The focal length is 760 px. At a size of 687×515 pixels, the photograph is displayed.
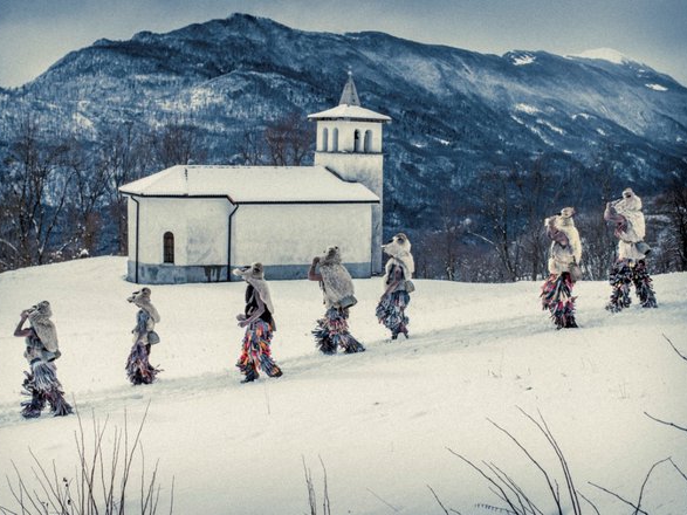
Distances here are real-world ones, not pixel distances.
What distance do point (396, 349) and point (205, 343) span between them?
6911mm

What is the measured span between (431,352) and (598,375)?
3443 mm

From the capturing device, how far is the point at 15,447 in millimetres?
8310

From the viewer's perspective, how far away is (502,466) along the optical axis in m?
6.29

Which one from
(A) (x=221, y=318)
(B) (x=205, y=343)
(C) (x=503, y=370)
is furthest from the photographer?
(A) (x=221, y=318)

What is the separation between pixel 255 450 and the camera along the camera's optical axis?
24.3 feet

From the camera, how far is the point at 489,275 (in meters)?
67.7

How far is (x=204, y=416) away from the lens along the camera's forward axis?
9.08 meters

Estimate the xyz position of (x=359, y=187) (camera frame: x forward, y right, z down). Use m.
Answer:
(33.70, 0.72, -3.08)

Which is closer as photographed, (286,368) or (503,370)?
(503,370)

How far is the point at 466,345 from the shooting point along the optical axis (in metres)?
12.2

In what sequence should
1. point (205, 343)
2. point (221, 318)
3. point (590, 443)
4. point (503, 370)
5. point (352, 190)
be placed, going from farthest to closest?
1. point (352, 190)
2. point (221, 318)
3. point (205, 343)
4. point (503, 370)
5. point (590, 443)

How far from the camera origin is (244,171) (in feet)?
109

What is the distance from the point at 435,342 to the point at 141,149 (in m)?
41.6

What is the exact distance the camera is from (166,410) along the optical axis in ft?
31.8

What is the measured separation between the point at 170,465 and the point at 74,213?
4652 cm

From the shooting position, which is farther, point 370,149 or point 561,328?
point 370,149

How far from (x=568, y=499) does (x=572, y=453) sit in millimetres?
970

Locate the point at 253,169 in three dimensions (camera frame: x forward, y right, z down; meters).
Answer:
(33.44, -3.97, -3.89)

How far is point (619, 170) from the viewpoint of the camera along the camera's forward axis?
67.2 m

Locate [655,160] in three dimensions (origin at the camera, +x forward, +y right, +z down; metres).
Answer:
(64.62, 26.35, -8.14)

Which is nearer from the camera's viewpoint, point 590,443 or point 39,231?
point 590,443

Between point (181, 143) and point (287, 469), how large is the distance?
43747mm
